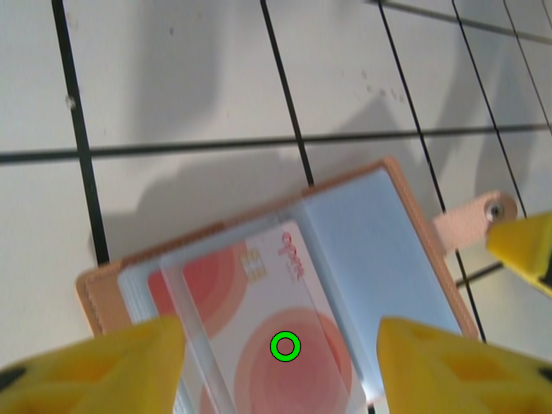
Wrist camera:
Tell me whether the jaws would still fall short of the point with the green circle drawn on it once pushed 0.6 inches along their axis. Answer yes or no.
yes
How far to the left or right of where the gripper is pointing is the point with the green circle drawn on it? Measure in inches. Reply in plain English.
Close to 0.1 inches to the right.
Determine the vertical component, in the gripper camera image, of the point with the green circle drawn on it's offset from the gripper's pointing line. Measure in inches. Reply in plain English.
Just 1.4 inches down.
